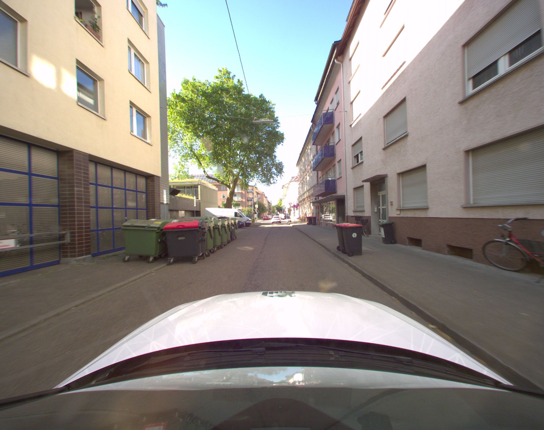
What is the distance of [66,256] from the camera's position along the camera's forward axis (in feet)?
21.9

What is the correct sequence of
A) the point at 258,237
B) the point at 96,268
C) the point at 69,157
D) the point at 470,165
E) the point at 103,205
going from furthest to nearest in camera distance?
the point at 258,237, the point at 103,205, the point at 69,157, the point at 96,268, the point at 470,165

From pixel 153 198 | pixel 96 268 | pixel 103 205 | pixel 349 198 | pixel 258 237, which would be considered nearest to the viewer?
pixel 96 268

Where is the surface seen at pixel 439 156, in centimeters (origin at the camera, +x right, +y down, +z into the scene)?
(496, -171, 616)

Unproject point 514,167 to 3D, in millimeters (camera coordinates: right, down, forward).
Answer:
(5158, -990, 4404)

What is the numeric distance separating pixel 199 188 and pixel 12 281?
29.9 meters

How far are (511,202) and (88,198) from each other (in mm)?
11886

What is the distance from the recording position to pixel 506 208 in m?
4.42

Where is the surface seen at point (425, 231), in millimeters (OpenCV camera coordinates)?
(5046, 576, 6855)

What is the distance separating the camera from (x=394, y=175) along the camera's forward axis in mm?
8494

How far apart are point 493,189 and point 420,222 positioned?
242 centimetres

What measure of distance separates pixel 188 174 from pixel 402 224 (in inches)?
1972

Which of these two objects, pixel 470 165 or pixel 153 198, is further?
pixel 153 198

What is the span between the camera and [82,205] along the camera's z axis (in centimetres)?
681

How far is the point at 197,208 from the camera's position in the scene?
107 feet

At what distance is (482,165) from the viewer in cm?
507

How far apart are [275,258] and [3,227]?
24.4ft

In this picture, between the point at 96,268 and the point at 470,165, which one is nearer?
the point at 470,165

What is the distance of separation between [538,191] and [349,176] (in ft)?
32.5

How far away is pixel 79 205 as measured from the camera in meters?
6.77

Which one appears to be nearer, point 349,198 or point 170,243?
point 170,243

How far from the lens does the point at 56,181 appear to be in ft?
21.6

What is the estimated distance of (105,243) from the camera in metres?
8.24
